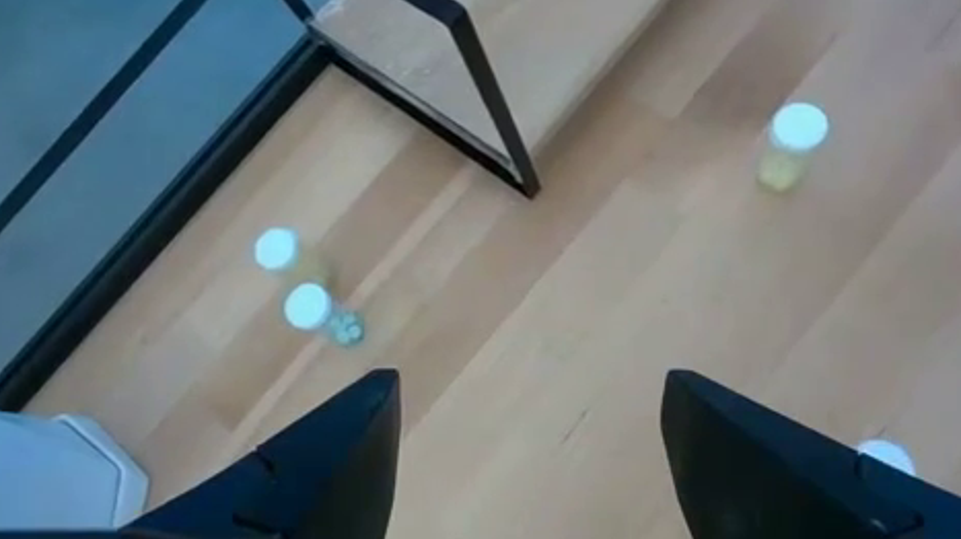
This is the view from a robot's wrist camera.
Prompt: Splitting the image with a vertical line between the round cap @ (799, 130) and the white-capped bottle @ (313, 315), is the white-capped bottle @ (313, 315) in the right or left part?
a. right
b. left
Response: b

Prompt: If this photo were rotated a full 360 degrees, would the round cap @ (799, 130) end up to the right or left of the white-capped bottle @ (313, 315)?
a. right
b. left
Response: a

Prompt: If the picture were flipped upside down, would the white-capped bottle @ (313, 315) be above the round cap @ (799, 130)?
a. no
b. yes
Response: b

